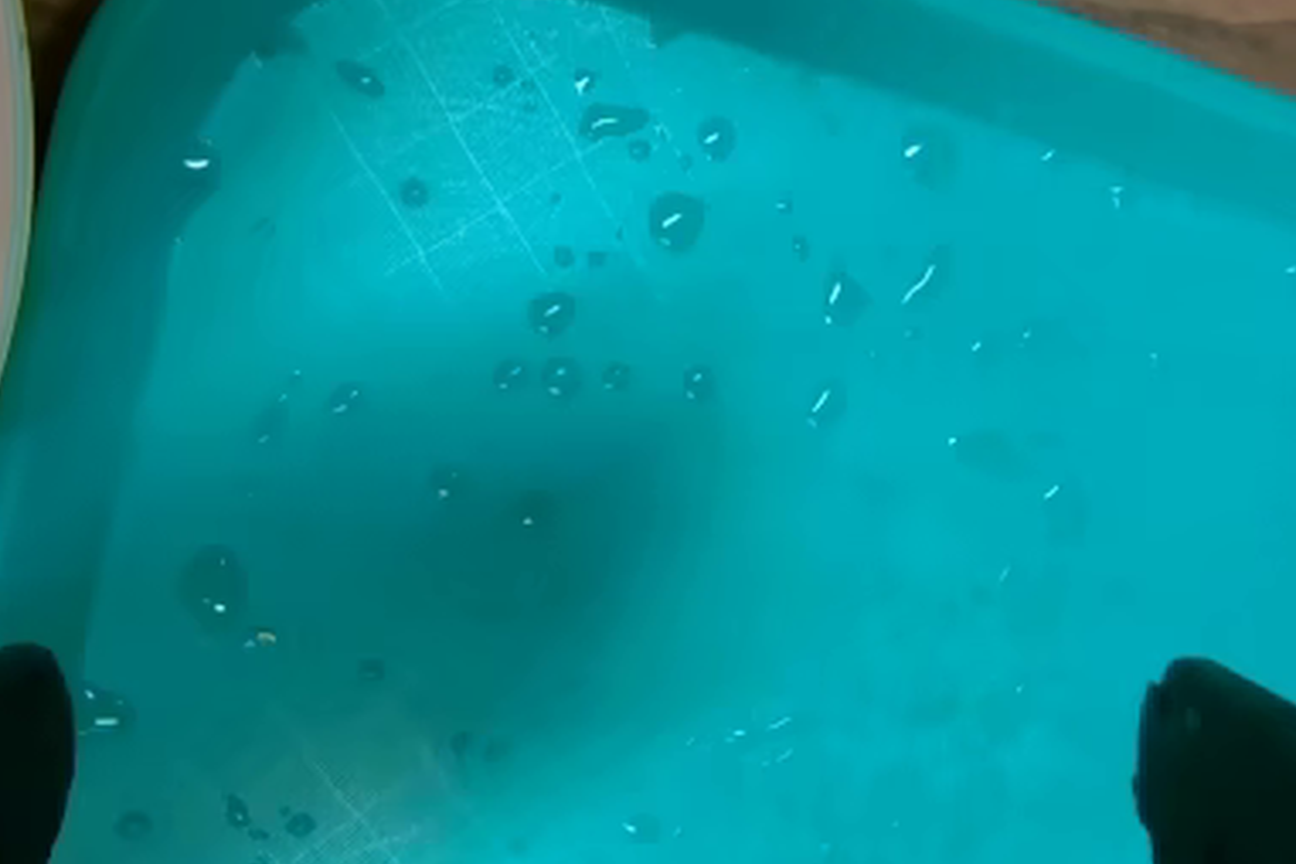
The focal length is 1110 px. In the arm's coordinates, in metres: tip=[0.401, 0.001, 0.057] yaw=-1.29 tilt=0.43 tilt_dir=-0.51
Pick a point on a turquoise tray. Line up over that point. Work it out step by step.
Turquoise tray: at (726, 358)
Spot straight below the gripper: (458, 484)
Offset right in the picture ≈ 0.041 m
Offset up in the picture ≈ 0.016 m
Picture right, in the arm's axes = (cos(yaw), sin(yaw)) = (cos(-1.29), sin(-1.29)) = (0.277, -0.961)
Picture up, in the arm's axes = (-sin(yaw), cos(yaw)) = (0.961, 0.277)
Move = offset right * picture right + offset up * picture up = 0.041 * (0.277, -0.961) + 0.016 * (0.961, 0.277) = (0.027, -0.035) m
Goal = tip + move = (0.401, 0.001) + (0.027, -0.035) = (0.428, -0.034) m
Length of the move = sqrt(0.027^2 + (-0.035)^2) = 0.044 m
Lined up before the move (within 0.02 m)? 0.044 >= 0.02, so no
